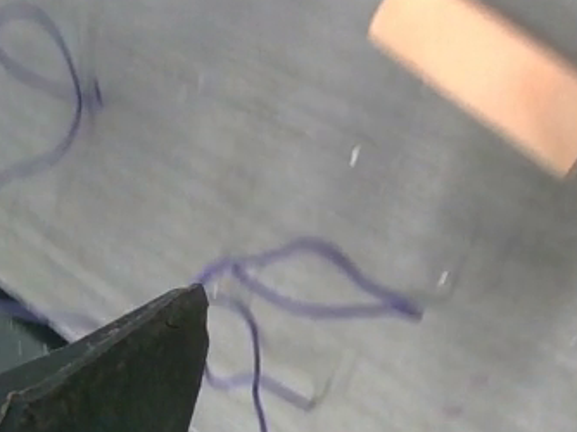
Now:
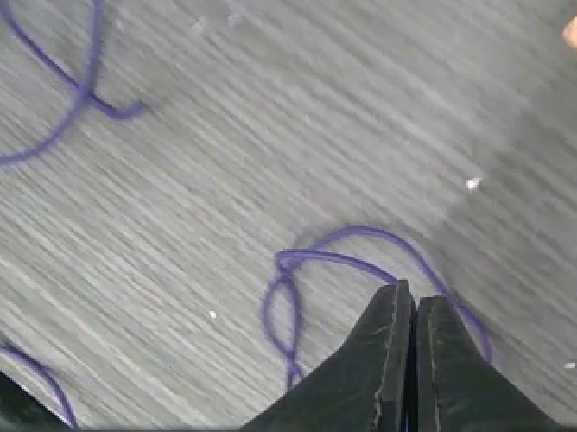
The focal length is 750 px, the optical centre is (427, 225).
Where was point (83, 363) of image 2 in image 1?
hidden
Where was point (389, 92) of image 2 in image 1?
[293, 106]
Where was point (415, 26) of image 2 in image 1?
[301, 58]
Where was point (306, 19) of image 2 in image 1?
[239, 72]
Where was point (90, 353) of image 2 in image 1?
hidden
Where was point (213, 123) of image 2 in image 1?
[197, 155]
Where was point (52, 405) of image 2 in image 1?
hidden
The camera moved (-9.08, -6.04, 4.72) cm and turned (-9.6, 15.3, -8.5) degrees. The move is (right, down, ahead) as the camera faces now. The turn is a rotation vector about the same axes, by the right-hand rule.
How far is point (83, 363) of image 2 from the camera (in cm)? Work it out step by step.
In image 1: hidden, so can't triangulate
Depth by eye ≈ 20.9 cm
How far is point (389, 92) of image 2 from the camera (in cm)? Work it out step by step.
In image 1: (293, 106)
Lens distortion: small
With the camera's turn undone = (293, 106) rotated by (9.6, -15.3, 8.5) degrees = (91, -83)
Disparity in x = 91 − 389 = -298 px
Pixels from centre = 91 − 427 = -336 px
Depth = (focal length × move right − pixels from centre × move ahead) / disparity = (750 × (-9.08) − (-336) × 4.72) / (-298) = (-6810 − (-1585.92)) / (-298) = -5224.08 / (-298) = 17.5 cm
